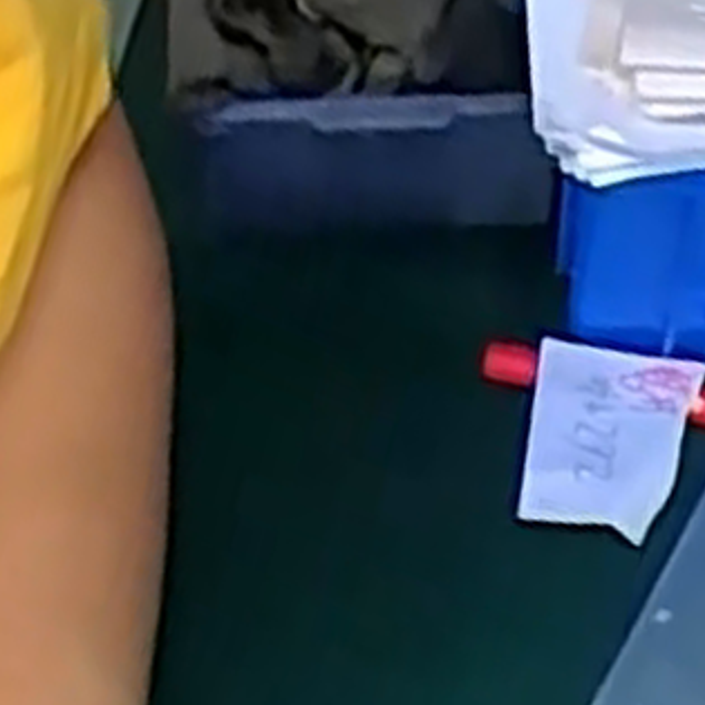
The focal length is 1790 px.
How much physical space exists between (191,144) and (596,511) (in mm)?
134

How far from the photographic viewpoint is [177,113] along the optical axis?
1.436ft

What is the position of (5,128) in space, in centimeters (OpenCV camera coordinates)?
(-5.4, -3.5, 28.6)

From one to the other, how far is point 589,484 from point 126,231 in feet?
0.411

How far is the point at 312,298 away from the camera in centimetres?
45.9

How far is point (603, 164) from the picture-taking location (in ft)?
1.212

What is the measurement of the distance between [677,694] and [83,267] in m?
0.159

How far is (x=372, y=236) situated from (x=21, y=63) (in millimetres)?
203

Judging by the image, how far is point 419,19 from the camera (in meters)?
0.445

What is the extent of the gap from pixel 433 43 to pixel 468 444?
0.100 metres

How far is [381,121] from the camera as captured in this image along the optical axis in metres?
0.440

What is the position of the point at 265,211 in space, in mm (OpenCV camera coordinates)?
(-22, -37, 469)

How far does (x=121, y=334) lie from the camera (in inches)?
14.13

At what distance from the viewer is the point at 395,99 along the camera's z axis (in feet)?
1.451

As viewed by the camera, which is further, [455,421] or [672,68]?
[455,421]

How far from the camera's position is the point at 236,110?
434 mm

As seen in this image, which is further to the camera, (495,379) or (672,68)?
(495,379)

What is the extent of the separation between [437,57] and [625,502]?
0.399 feet

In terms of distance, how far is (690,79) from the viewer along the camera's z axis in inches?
14.51

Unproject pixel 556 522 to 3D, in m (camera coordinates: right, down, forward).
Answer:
(0.048, 0.040, 0.418)
